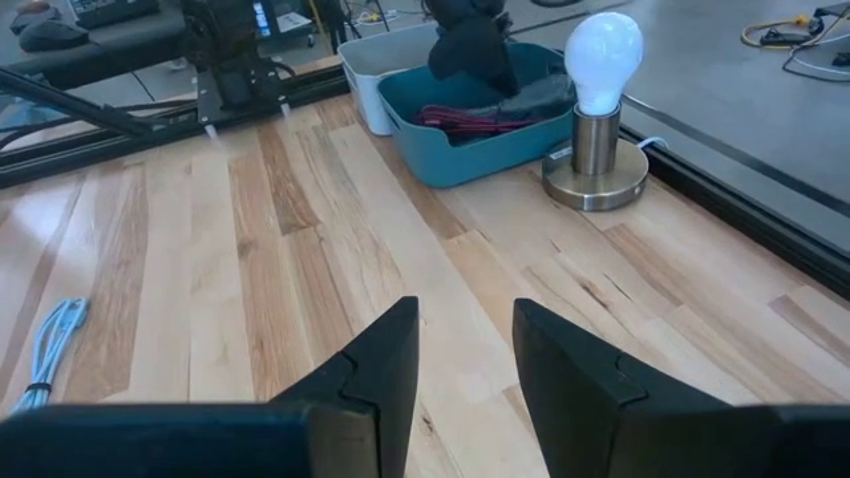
If the next step is grabbing the white bulb, which way, right or left in the camera image, should the gripper head?

right

After giving the photo a quarter turn to the left, is the gripper below or above the white bulb?

below

